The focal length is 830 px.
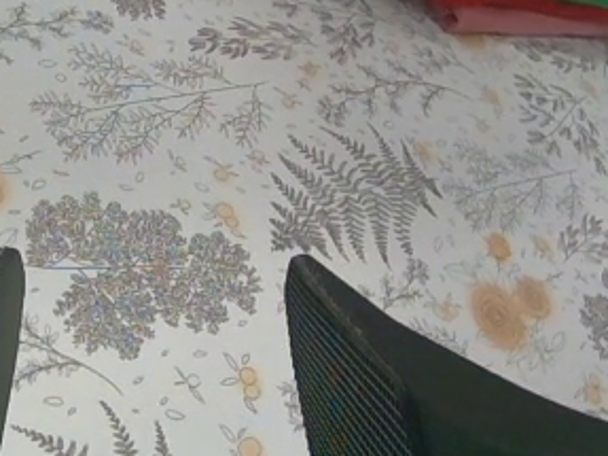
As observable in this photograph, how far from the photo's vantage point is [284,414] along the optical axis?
0.427m

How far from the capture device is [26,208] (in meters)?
0.397

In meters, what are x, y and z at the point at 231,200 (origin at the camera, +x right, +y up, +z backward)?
(-0.042, 0.016, -0.475)

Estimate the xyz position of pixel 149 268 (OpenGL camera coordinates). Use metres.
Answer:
(-0.079, -0.021, -0.422)

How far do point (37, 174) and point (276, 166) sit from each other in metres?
0.155

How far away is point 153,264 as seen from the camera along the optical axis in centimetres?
42.5

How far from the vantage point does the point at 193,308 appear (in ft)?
1.397

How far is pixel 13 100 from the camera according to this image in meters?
0.422

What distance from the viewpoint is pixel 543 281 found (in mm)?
597

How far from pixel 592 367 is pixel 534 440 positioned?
0.536 meters

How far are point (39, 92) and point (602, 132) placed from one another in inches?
19.49

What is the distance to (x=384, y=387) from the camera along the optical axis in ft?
0.295

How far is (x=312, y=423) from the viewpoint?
0.126 meters

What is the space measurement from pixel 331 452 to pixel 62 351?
287mm

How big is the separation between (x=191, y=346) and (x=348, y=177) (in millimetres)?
175

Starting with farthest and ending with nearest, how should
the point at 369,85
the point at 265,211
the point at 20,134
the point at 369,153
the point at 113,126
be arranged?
the point at 369,85
the point at 369,153
the point at 265,211
the point at 113,126
the point at 20,134

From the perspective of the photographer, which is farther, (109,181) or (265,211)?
(265,211)

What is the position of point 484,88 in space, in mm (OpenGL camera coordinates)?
(138, 110, -677)

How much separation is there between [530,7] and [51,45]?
1.399ft

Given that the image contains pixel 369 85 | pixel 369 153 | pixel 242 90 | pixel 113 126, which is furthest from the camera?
pixel 369 85

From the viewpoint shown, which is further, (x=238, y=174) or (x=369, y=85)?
(x=369, y=85)

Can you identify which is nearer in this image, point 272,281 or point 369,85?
point 272,281

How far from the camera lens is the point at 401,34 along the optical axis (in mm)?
652
